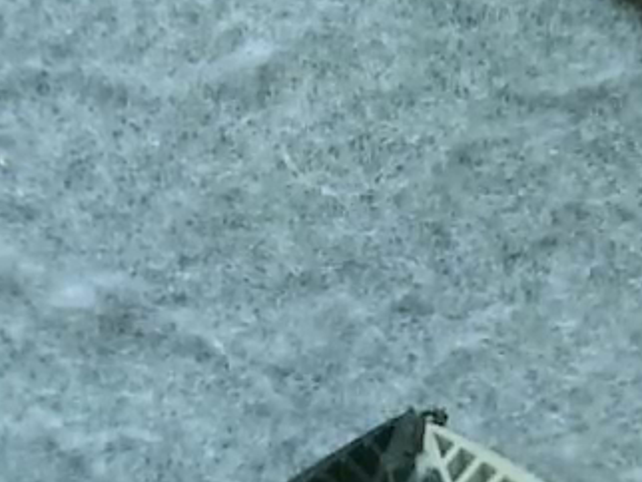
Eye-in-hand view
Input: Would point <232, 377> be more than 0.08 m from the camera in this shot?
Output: Yes.
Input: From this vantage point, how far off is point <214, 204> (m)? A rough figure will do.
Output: The camera is 0.14 m from point <214, 204>.
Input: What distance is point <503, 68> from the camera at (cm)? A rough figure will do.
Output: Its depth is about 14 cm.
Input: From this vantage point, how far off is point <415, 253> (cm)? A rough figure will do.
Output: The depth is 14 cm.
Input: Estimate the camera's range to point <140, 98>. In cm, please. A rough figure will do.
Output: It's about 15 cm away.
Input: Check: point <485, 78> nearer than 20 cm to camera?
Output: Yes.
